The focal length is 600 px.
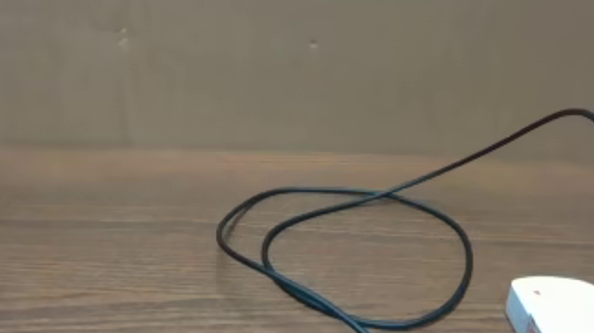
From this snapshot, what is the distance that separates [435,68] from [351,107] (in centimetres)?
9.2

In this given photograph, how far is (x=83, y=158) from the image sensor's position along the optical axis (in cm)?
60.6

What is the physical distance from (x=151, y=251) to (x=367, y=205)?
7.58 inches

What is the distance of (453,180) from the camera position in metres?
0.58

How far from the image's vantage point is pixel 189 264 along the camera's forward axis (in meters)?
0.44

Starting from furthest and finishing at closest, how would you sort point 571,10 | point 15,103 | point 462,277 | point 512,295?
point 15,103
point 571,10
point 462,277
point 512,295

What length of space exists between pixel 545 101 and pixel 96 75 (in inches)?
18.13

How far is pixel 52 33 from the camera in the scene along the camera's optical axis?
1.930 feet

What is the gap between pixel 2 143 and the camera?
0.64 metres

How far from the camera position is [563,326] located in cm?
31.9

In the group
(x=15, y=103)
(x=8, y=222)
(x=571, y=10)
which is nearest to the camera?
(x=8, y=222)

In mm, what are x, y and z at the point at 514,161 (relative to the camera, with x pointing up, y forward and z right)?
(5, 628, 225)

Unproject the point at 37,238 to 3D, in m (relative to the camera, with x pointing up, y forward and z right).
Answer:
(-0.058, 0.465, -0.207)

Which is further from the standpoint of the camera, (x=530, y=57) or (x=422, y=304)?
(x=530, y=57)

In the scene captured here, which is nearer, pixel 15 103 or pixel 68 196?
pixel 68 196

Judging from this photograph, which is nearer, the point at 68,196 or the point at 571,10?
the point at 68,196

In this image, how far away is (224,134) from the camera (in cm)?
63.2

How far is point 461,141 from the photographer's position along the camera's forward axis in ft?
2.08

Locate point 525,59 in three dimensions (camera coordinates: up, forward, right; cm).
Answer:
(10.6, 59.8, 22.5)

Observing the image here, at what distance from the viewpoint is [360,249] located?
1.531 feet

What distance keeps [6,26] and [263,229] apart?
1.120ft

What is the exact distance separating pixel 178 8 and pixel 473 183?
0.33 m

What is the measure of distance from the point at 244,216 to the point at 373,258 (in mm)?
117
